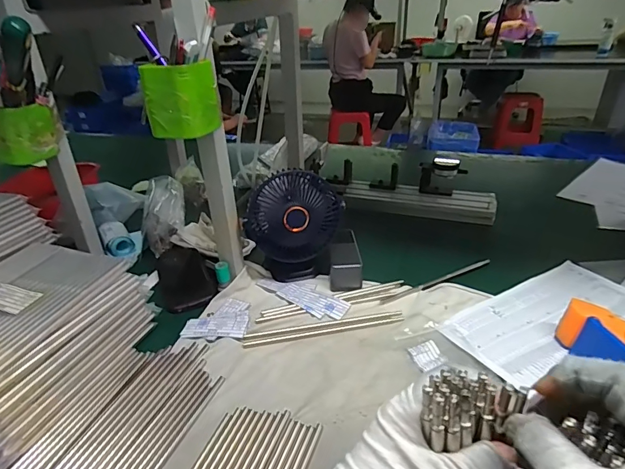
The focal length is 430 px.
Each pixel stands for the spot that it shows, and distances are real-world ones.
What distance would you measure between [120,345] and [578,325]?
24.07 inches

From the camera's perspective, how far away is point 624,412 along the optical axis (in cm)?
19.0

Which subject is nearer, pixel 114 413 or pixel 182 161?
pixel 114 413

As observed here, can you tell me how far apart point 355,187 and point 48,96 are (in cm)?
63.6

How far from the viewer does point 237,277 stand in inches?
28.02

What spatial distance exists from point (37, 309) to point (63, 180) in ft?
1.01

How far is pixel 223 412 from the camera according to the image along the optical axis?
1.635 ft

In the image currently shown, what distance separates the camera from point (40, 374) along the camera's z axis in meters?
0.47

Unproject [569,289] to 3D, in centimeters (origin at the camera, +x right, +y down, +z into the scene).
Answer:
(40.7, 8.8, 67.7)

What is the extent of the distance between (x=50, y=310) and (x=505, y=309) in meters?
0.62

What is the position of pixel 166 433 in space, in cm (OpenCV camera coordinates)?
(-16.9, 22.9, 48.0)

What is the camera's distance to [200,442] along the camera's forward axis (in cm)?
46.6

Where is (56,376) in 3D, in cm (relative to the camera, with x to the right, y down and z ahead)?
(-30.0, 16.7, 48.9)

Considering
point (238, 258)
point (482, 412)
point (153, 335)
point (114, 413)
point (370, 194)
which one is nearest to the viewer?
point (482, 412)

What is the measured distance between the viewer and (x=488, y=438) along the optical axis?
0.24 meters

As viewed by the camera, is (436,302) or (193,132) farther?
(436,302)

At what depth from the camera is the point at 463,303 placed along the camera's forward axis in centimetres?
65.2

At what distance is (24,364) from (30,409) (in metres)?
0.06

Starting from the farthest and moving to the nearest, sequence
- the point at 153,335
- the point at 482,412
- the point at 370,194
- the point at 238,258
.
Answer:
the point at 370,194 → the point at 238,258 → the point at 153,335 → the point at 482,412

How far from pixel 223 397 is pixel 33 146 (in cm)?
46.9

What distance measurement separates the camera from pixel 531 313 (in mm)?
632

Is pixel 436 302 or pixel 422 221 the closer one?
pixel 436 302

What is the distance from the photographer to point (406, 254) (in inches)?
42.96
